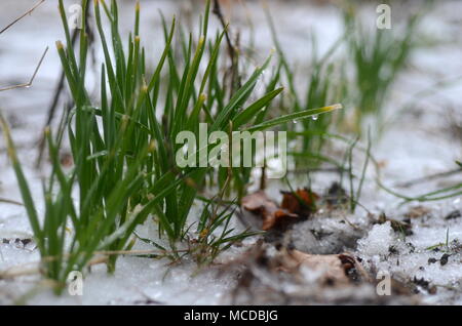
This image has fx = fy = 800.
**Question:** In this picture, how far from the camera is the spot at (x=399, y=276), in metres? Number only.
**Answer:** 0.458

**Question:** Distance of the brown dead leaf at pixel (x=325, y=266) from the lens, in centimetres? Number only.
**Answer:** 45.4

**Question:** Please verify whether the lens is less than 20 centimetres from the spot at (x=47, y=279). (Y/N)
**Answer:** N.

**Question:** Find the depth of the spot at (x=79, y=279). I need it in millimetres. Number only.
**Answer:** 424

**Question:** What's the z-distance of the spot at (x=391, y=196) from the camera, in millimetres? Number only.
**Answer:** 617

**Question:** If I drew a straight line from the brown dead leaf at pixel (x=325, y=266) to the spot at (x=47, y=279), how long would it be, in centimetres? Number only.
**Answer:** 15.4

